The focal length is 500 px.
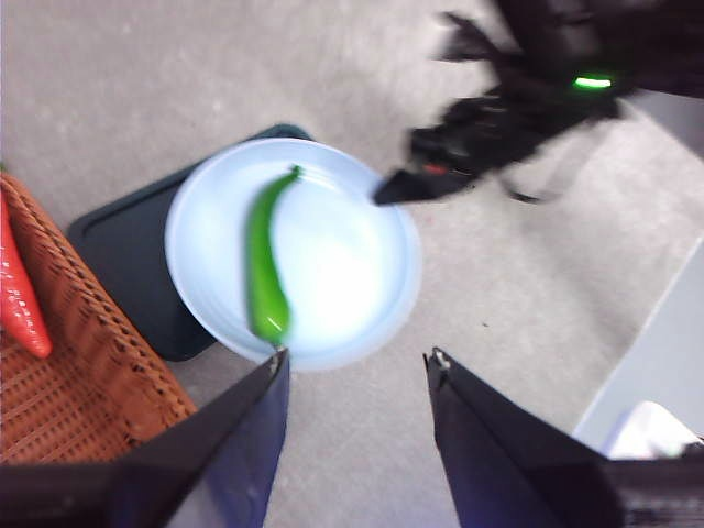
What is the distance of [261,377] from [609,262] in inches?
22.78

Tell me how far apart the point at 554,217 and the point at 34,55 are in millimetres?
604

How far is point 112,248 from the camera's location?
0.43 meters

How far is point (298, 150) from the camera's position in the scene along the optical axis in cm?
40.7

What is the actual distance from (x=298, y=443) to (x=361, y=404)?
62 millimetres

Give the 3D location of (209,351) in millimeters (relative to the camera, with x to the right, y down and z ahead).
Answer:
(-125, 72, 415)

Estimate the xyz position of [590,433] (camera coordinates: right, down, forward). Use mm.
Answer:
(216, 160, 472)

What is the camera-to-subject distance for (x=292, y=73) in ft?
2.01

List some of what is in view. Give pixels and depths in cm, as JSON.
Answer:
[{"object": "plate", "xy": [352, 275], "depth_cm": 40.9}, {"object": "pepper", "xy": [264, 264], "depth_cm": 37.0}]

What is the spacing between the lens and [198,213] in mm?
363

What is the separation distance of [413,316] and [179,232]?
23.6 centimetres

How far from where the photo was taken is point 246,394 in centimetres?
10.2

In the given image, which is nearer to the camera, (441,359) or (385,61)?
(441,359)

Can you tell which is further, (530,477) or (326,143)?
(326,143)

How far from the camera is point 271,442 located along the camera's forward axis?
0.10 meters

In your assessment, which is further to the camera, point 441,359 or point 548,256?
point 548,256

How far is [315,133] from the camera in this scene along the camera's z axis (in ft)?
1.88

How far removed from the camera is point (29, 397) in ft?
1.18
